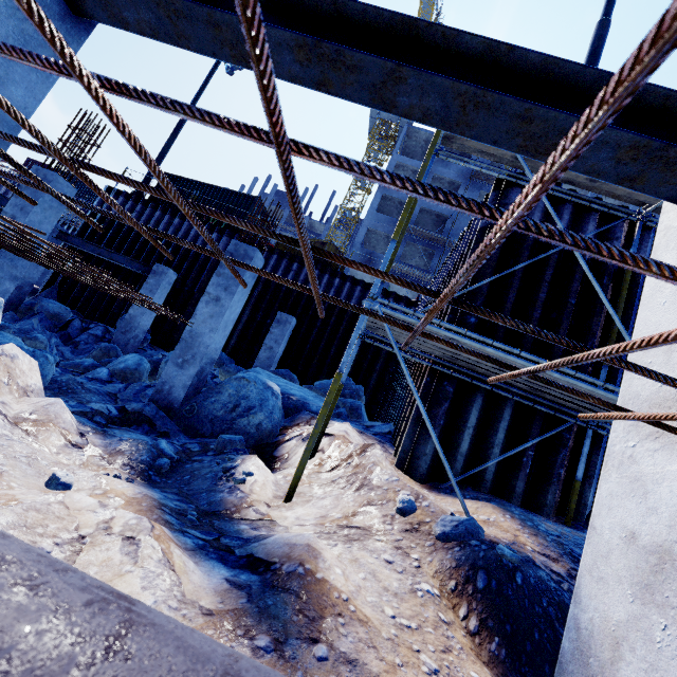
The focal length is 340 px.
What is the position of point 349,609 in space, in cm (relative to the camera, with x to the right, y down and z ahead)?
(7, 164, 204)

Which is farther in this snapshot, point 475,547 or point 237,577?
point 475,547

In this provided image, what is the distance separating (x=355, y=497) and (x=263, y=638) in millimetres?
2353

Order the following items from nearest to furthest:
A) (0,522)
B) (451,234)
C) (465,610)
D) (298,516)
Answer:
(0,522) < (465,610) < (298,516) < (451,234)

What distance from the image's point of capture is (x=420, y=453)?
5.61 m

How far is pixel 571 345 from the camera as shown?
1.06m

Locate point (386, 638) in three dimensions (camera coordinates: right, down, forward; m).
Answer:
(0.28, 1.75, 1.98)

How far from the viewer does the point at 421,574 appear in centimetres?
275

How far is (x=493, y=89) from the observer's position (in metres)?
2.07

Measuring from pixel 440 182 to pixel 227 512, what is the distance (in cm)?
3869

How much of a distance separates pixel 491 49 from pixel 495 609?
3.84 meters

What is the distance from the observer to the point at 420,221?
36.4 metres

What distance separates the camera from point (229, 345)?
14367mm

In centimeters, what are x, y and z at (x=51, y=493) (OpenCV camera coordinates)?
(-176, 95, 208)

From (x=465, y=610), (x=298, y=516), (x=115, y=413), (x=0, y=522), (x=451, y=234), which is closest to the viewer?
(x=0, y=522)

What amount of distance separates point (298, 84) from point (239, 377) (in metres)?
5.38

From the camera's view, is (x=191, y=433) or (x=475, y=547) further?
(x=191, y=433)

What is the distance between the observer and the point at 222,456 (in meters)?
4.95

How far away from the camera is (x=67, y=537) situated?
1782mm

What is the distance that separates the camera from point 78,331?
42.1ft

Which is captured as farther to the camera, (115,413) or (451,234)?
(451,234)

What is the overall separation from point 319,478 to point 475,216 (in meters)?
4.61

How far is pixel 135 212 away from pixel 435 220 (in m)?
28.3
